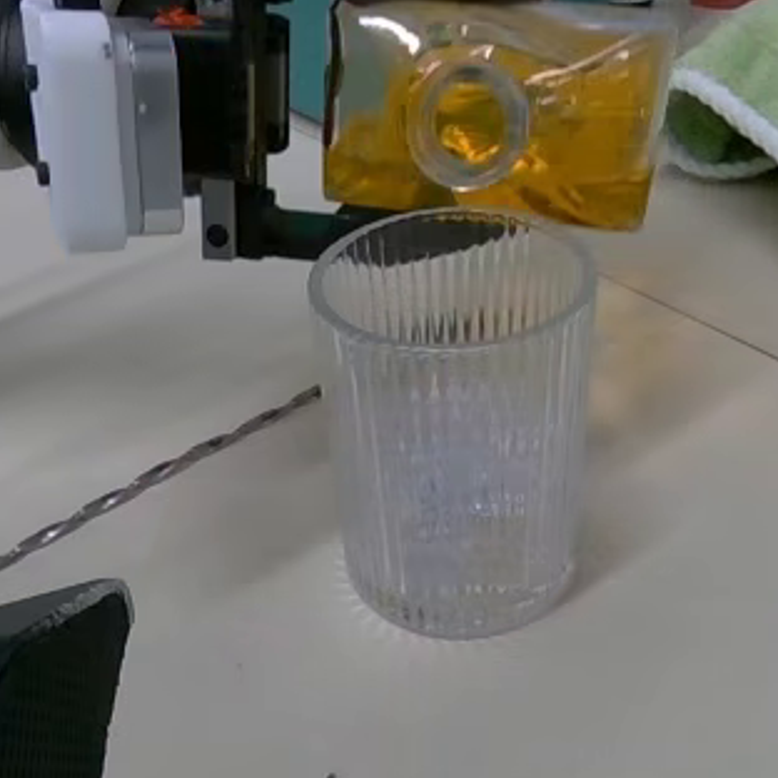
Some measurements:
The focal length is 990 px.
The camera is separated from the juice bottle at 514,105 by 238 millimetres.
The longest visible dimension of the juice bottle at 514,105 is 82 millimetres.
